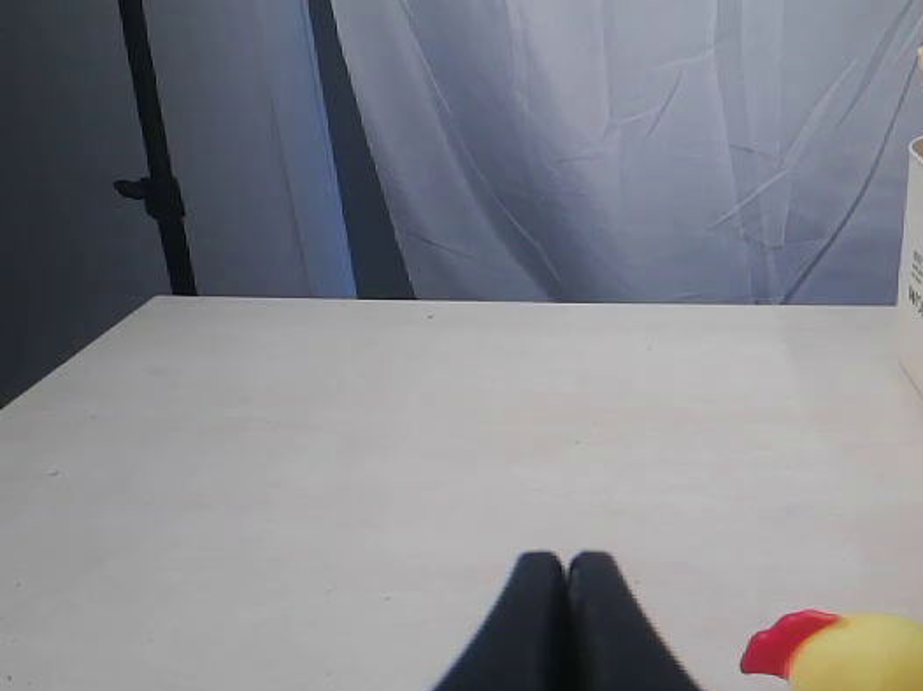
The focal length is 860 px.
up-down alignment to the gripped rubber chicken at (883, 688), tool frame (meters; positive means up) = -0.129
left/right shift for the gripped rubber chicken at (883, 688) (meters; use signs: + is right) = 0.108
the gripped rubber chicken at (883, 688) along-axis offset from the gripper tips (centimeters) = 13.9
